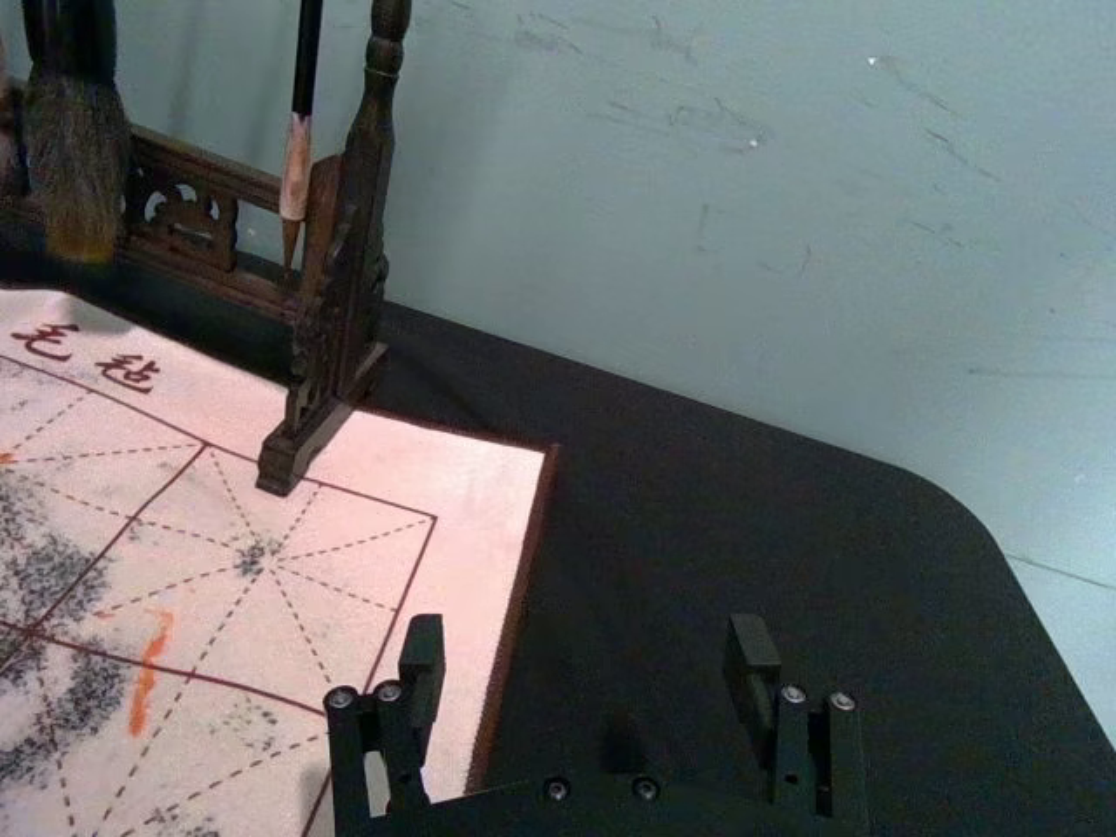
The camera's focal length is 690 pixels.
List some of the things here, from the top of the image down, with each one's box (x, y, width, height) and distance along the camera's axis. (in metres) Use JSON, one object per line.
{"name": "dark wooden brush stand", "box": [0, 0, 412, 495], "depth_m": 0.272}
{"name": "calligraphy brush", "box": [279, 0, 44, 270], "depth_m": 0.244}
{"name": "calligraphy brush", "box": [23, 0, 108, 263], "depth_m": 0.234}
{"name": "white calligraphy felt mat", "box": [0, 291, 549, 546], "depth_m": 0.218}

